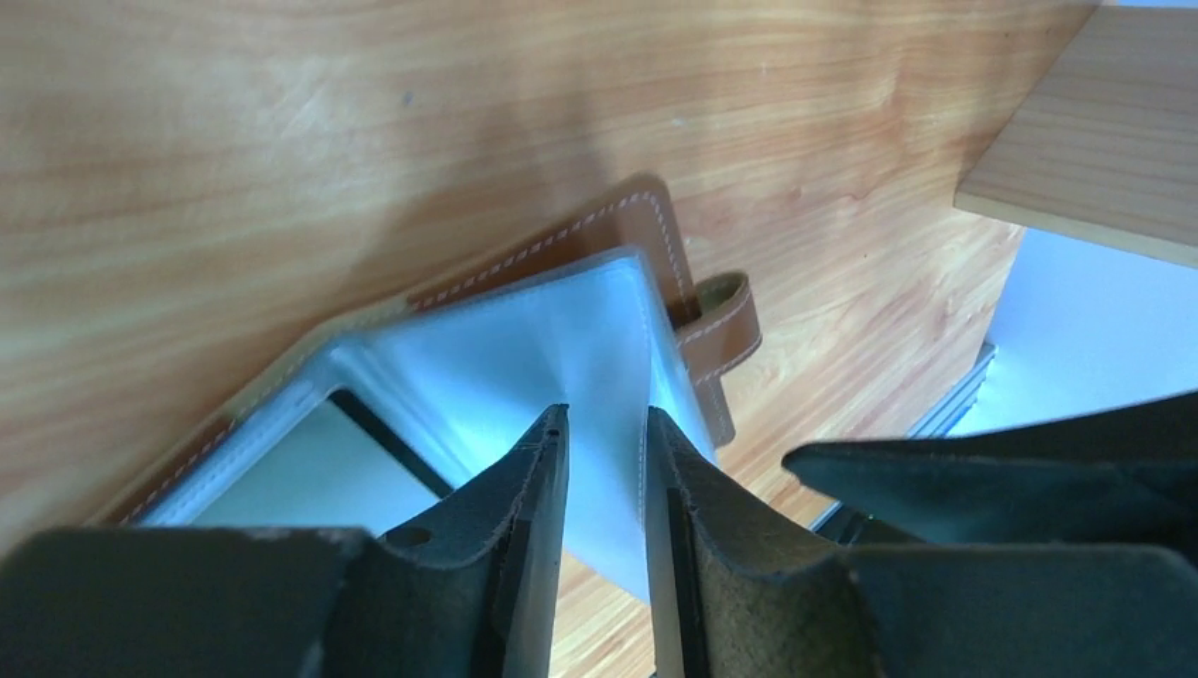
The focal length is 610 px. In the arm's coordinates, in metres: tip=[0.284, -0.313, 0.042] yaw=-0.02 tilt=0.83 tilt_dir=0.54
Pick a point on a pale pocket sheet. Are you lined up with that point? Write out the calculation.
Pale pocket sheet: pixel (565, 339)
Spot straight below the gripper: (597, 412)
Offset right in the image ~ -0.002 m
Offset up in the image ~ 0.018 m
Image right, in the arm's axes = (cos(yaw), sin(yaw)) = (cos(-0.02), sin(-0.02)) = (1.000, -0.020)
Image up, in the arm's axes = (-sin(yaw), cos(yaw)) = (0.020, 1.000)
Move = offset right * image right + offset up * image up = -0.002 * (1.000, -0.020) + 0.018 * (0.020, 1.000) = (-0.002, 0.018) m
Target = tip + move = (0.284, -0.313) + (-0.002, 0.018) = (0.282, -0.295) m
Length of the move = sqrt((-0.002)**2 + 0.018**2) = 0.018 m
Lined up (within 0.02 m)? 0.018 < 0.02, so yes
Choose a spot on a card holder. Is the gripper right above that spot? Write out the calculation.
Card holder: pixel (622, 233)
Spot straight below the gripper: (597, 412)
Offset right in the image ~ 0.033 m
Offset up in the image ~ 0.032 m
Image right, in the arm's axes = (cos(yaw), sin(yaw)) = (cos(-0.02), sin(-0.02)) = (1.000, -0.020)
Image up, in the arm's axes = (-sin(yaw), cos(yaw)) = (0.020, 1.000)
Move = offset right * image right + offset up * image up = 0.033 * (1.000, -0.020) + 0.032 * (0.020, 1.000) = (0.034, 0.031) m
Target = tip + move = (0.284, -0.313) + (0.034, 0.031) = (0.318, -0.282) m
Length of the move = sqrt(0.034**2 + 0.031**2) = 0.046 m
Lined up (within 0.02 m)? 0.046 >= 0.02, so no
